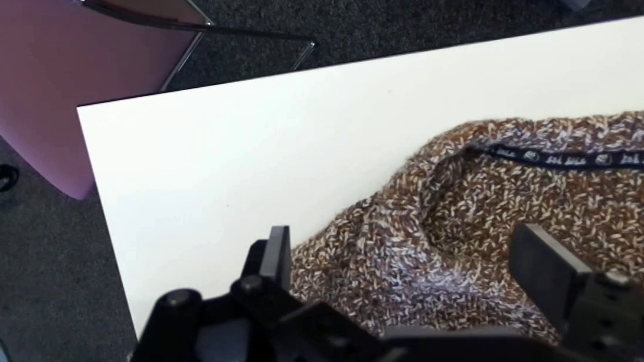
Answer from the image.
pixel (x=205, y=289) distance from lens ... 31 cm.
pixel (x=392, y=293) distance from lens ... 23 cm.
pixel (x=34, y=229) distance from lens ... 143 cm.
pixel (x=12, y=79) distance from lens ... 70 cm.
